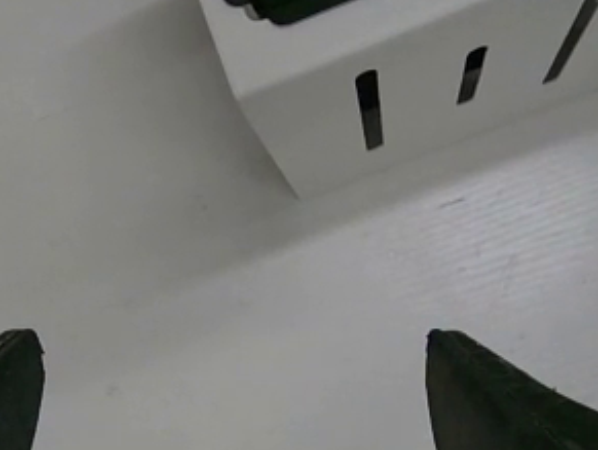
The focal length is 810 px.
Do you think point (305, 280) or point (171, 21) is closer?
point (305, 280)

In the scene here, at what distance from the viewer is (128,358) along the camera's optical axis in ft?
1.03

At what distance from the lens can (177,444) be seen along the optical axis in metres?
0.31

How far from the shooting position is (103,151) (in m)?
0.33

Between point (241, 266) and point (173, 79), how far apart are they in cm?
8.4

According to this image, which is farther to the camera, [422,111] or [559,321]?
[559,321]

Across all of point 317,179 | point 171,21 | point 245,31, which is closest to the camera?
point 245,31

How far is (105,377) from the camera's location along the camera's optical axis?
0.32m

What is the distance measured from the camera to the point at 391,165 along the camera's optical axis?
12.21 inches

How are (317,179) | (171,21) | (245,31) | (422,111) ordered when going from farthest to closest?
(171,21) → (317,179) → (422,111) → (245,31)

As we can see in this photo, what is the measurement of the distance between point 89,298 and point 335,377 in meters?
0.10

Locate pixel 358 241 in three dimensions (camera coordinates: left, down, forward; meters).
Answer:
(-0.022, 0.007, 0.311)

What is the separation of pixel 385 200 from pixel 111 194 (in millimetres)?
111

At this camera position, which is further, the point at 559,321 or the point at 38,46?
the point at 38,46

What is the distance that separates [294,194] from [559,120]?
0.10m

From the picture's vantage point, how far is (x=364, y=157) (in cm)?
28.6

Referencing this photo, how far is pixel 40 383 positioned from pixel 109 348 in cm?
17.0

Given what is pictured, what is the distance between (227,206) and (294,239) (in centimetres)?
3.1

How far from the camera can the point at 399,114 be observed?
0.25 meters

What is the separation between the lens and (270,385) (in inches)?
12.05

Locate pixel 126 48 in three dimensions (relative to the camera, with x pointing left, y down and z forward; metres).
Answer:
(0.073, -0.074, 0.339)

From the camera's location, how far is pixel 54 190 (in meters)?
0.33

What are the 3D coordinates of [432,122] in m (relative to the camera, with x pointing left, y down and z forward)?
(-0.044, -0.034, 0.271)
